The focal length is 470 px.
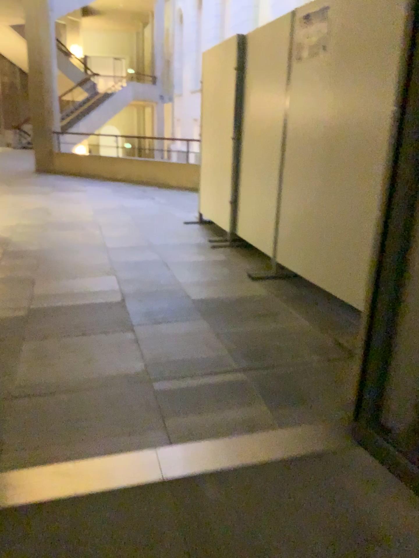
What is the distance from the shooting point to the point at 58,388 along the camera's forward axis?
210 cm

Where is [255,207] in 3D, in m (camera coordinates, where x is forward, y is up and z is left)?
(4.14, 0.58, -0.41)

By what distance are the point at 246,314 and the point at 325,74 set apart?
158cm

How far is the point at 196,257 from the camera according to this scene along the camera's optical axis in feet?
14.0

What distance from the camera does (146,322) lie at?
2.83 m

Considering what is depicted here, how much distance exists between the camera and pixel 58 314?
2.92 metres

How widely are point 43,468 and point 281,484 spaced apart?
0.81 metres

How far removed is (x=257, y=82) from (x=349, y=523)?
3.46 m

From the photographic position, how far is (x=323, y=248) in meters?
3.09

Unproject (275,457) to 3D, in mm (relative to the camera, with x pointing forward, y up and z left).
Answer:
(1693, -668, -240)

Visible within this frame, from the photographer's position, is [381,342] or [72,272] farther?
[72,272]

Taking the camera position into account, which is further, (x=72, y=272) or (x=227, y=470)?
(x=72, y=272)

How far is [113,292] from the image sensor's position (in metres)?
3.32

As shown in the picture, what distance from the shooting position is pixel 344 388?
2154 millimetres

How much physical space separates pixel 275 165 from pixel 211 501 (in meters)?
2.76

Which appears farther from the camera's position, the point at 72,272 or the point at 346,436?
the point at 72,272

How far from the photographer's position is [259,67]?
3879 mm

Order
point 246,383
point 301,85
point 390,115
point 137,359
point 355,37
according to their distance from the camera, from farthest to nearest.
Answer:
1. point 301,85
2. point 355,37
3. point 137,359
4. point 246,383
5. point 390,115

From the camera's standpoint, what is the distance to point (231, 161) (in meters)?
4.63

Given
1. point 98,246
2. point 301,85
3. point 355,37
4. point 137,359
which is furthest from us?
point 98,246

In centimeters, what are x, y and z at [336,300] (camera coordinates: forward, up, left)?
(313, -19, -85)

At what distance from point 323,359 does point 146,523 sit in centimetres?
133

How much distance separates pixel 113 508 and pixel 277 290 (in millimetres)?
2290
